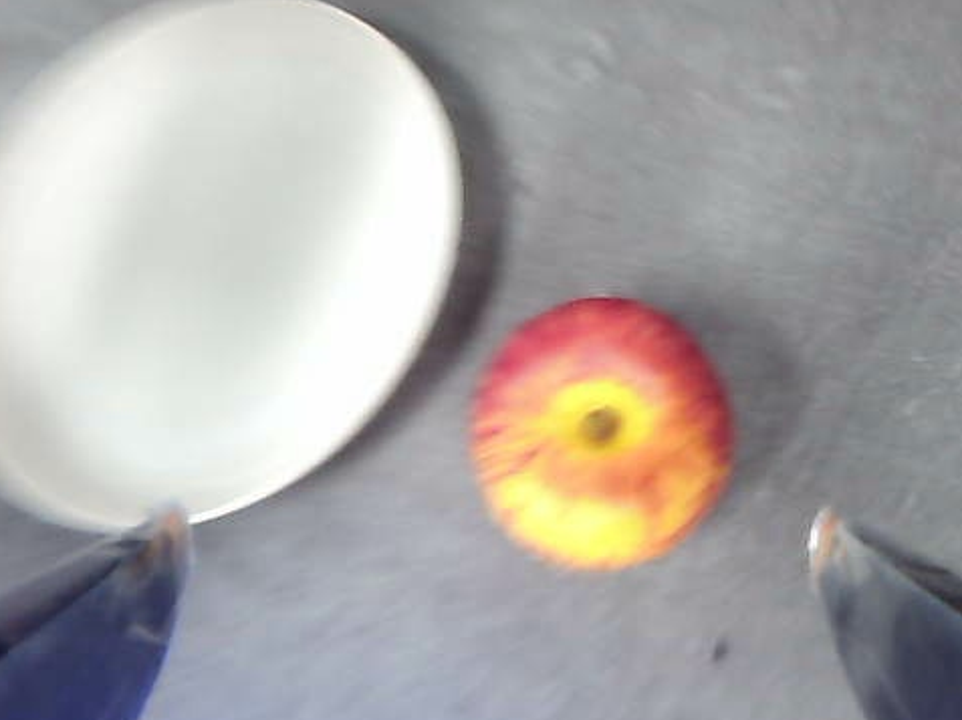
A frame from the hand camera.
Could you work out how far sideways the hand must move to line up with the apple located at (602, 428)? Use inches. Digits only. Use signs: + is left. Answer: -0.9
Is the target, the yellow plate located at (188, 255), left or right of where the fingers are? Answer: left
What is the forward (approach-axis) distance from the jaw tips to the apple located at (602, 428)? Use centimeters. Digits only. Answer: 8.9
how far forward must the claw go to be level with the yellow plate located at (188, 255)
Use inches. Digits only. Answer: 8.9
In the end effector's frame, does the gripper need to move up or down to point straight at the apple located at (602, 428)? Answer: down
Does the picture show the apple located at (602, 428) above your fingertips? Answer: yes
